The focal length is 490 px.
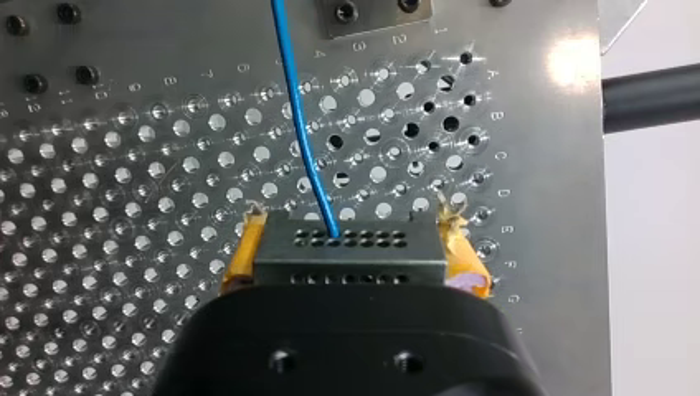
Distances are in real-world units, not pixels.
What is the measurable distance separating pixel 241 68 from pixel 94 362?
0.210m

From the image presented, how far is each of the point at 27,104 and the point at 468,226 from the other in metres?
0.251

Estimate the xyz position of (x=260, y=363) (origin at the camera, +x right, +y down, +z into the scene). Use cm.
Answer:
(-1.3, 2.4, 7.4)

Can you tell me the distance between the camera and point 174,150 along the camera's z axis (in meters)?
0.272

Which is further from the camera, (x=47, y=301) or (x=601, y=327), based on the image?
(x=47, y=301)

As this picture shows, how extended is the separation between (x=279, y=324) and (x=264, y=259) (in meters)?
0.033

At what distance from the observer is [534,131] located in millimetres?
246

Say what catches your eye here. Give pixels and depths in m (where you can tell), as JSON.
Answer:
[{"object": "unguided blue cable", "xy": [299, 131]}, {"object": "connector", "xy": [350, 240], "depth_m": 0.121}]

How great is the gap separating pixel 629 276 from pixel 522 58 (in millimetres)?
148

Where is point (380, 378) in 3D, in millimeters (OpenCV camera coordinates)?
(5, 25, 72)

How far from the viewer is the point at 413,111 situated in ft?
0.822

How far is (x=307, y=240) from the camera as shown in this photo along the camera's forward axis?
122 millimetres

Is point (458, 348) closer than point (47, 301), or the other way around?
point (458, 348)

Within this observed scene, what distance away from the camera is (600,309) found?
26.7cm

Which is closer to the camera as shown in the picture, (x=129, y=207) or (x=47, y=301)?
(x=129, y=207)

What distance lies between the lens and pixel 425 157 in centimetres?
25.6

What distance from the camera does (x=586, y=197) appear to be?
25.2cm

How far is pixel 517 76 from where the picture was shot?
24.0 cm
